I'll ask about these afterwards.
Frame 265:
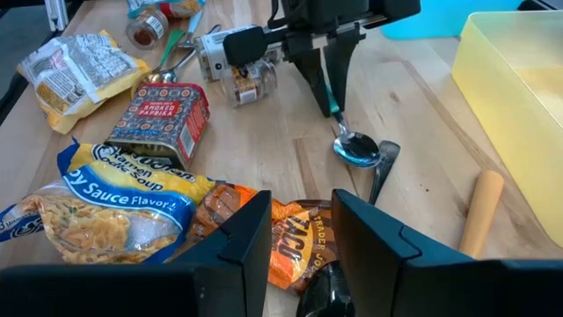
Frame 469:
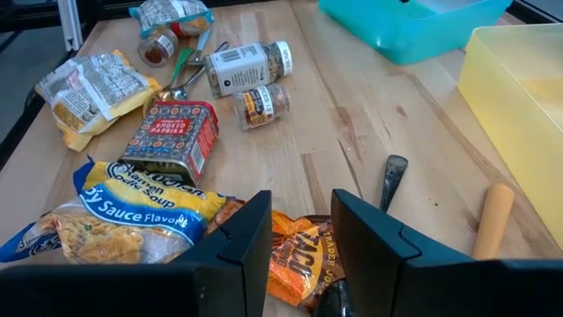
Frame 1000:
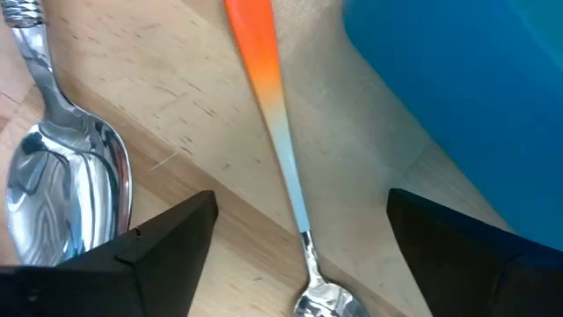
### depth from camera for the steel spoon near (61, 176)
8.6 cm

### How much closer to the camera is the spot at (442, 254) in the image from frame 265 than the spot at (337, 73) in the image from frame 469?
32.9 cm

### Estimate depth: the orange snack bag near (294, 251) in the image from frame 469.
21.5 cm

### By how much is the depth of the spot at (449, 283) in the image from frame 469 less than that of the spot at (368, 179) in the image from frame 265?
21.0 cm

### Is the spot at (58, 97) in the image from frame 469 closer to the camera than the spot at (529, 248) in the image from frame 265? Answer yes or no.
no

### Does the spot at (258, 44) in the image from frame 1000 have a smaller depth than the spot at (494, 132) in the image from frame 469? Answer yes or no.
yes

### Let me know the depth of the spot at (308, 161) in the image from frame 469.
29.0 cm

